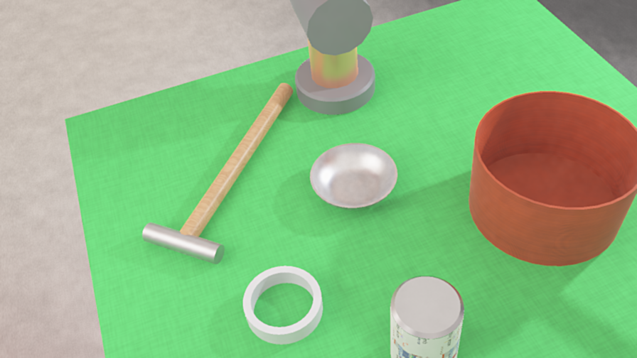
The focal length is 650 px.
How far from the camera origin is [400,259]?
0.833 meters

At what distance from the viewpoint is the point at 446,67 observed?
1.079 m

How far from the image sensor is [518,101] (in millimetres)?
855

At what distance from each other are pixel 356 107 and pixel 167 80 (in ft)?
4.089

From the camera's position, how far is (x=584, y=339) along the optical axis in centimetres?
74.0

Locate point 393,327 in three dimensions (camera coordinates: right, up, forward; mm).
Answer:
(78, -153, 674)

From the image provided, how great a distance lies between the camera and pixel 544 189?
2.902 ft

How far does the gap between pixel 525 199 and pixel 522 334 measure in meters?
0.156

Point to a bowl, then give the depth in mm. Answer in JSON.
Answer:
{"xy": [353, 176], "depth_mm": 928}

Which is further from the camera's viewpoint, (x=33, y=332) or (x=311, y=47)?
(x=33, y=332)

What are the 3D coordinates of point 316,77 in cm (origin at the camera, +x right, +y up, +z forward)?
(-0.3, 15.7, 101.2)

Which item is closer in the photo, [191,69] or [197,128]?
[197,128]

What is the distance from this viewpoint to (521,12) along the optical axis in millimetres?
1163

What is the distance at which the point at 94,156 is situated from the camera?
39.57 inches

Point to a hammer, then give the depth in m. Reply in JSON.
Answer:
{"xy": [217, 191], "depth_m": 0.904}

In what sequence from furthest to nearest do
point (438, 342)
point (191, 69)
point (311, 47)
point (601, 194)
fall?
1. point (191, 69)
2. point (311, 47)
3. point (601, 194)
4. point (438, 342)

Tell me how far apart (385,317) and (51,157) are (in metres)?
1.452

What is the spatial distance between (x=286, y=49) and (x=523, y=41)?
1180 millimetres

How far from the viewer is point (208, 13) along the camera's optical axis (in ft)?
7.738

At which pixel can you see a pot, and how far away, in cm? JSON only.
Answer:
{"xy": [554, 170], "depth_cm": 90.5}
